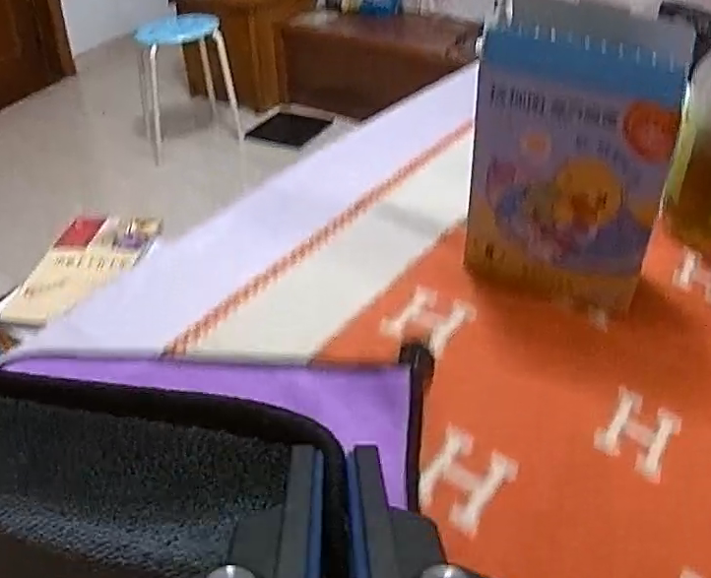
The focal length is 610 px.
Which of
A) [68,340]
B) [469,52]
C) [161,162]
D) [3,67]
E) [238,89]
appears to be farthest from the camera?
[3,67]

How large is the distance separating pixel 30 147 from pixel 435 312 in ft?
8.390

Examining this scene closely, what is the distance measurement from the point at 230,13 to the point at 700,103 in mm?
2159

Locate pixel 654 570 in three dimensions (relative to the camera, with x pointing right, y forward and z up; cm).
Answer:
(14.9, 24.8, -13.8)

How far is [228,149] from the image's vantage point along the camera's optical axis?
2.181 m

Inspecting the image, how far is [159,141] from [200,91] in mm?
606

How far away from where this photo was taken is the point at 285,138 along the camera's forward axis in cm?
222.5

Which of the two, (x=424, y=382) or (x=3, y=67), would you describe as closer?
(x=424, y=382)

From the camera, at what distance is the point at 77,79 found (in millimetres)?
2978

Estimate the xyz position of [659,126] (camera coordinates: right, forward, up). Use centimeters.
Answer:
(17.1, 29.9, 9.2)

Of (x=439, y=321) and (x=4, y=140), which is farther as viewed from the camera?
(x=4, y=140)

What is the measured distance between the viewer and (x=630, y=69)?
11.43 inches

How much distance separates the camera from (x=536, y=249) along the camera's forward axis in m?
0.389

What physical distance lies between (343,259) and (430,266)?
6.4 centimetres

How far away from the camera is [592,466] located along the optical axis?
29.8cm

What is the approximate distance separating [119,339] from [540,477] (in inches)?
10.90

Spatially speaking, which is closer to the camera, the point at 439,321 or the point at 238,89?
the point at 439,321

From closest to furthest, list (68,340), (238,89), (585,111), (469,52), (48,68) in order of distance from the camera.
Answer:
1. (585,111)
2. (68,340)
3. (469,52)
4. (238,89)
5. (48,68)

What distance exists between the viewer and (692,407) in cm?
32.4

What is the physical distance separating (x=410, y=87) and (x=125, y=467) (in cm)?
208.9

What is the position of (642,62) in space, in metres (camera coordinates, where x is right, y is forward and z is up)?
(0.157, 0.286, 0.124)

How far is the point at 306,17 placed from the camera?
2309 millimetres

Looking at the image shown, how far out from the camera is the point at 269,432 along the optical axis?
5.29 inches
